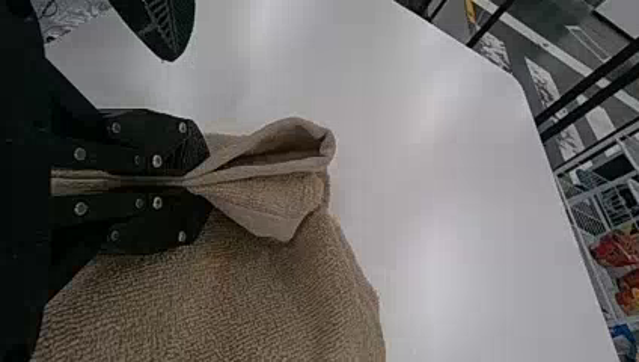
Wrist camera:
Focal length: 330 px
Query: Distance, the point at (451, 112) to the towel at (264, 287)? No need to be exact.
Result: About 38cm.
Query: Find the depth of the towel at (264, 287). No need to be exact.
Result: About 21cm.
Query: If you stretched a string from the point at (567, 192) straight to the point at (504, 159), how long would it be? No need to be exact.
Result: About 199cm.
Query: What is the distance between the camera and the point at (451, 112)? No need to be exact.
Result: About 47cm.
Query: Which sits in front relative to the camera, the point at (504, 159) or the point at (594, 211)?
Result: The point at (504, 159).
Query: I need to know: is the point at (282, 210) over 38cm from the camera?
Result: No.
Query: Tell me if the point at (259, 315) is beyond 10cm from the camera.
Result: Yes.
